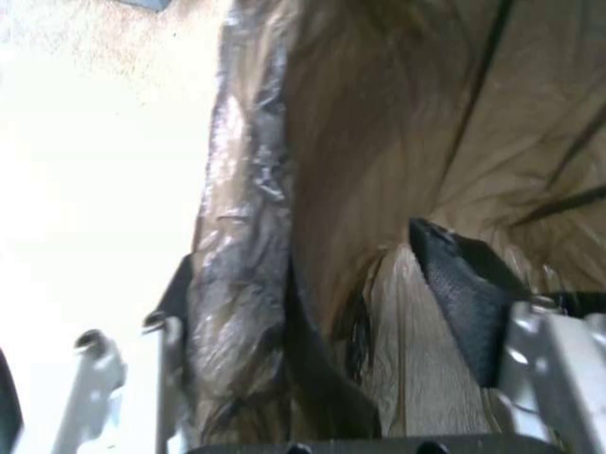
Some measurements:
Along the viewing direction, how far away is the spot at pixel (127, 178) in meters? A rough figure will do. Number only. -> 0.38
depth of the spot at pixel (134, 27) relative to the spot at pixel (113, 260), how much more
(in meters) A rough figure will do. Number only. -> 0.12
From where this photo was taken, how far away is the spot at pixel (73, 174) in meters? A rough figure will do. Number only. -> 0.39
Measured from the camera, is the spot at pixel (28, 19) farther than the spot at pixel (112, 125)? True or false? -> True
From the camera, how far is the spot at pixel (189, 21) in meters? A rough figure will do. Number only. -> 0.47
